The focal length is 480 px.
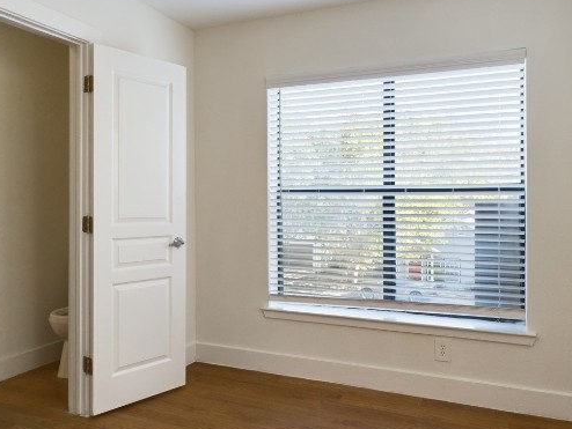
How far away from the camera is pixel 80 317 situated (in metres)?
2.78

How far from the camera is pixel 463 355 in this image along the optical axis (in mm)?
2952

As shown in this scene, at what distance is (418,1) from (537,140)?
1.14 meters

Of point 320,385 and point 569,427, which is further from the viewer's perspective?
point 320,385

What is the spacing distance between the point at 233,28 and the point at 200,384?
2.60m

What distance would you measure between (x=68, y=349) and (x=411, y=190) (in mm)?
2396

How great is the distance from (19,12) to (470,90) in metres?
2.53

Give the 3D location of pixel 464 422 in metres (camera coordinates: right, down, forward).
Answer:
(1.00, 1.18, 2.70)

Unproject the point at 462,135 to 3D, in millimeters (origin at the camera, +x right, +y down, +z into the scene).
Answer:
(1089, -483, 2996)

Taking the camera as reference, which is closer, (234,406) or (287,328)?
(234,406)

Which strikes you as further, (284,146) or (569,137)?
(284,146)

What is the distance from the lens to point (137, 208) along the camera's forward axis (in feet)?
9.73

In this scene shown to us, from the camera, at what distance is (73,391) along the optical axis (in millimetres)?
2780

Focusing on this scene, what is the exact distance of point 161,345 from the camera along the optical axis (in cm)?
309

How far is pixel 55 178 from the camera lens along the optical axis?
3.91m

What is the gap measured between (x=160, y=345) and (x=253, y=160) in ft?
4.78

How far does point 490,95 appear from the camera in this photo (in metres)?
2.93

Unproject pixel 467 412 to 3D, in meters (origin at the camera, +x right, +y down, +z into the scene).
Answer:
(1.07, 1.18, 2.84)

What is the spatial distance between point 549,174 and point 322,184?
140cm

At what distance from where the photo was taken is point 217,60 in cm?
371

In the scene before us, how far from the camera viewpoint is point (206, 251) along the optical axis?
375cm
